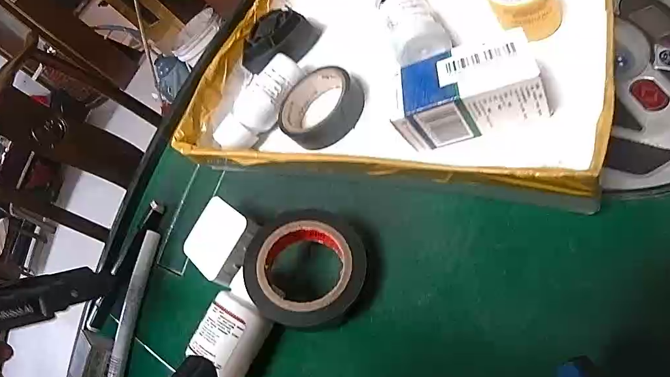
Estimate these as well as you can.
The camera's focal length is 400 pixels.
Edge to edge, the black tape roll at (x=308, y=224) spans 2.4 in.
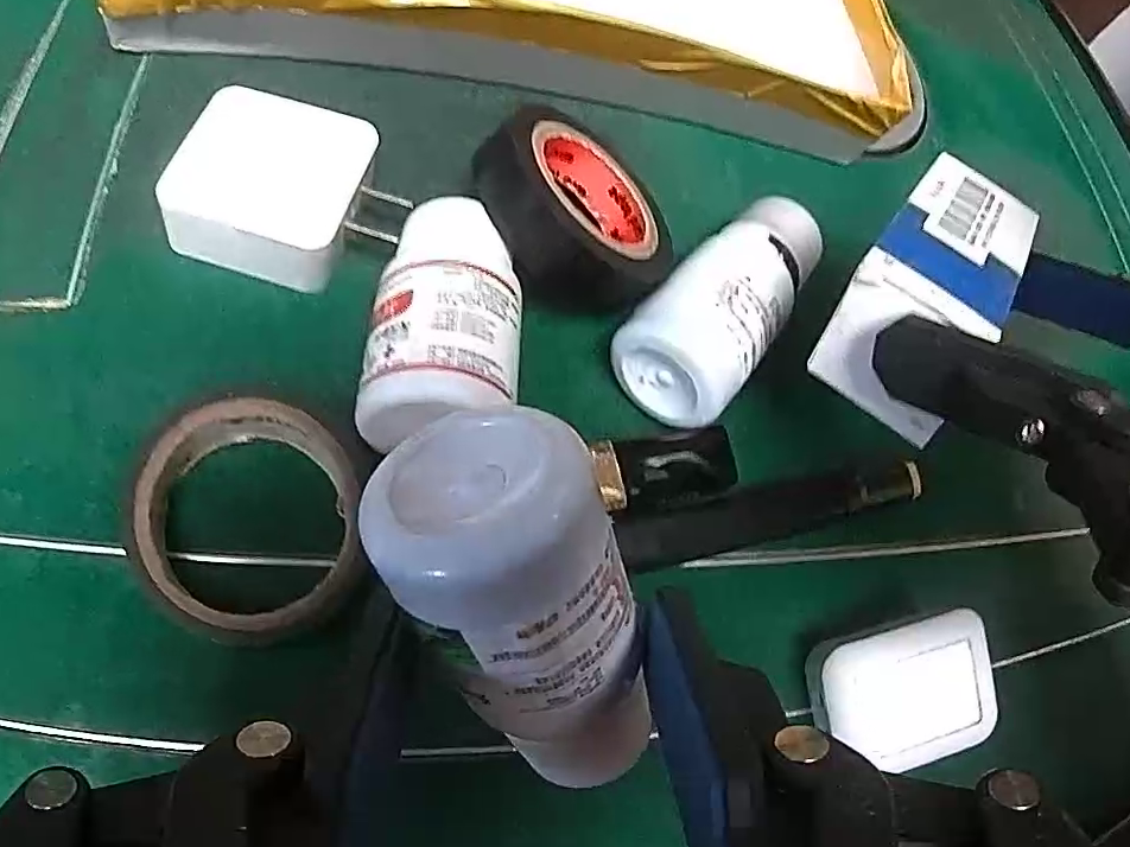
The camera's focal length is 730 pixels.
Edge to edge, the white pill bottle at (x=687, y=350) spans 1.3 in.
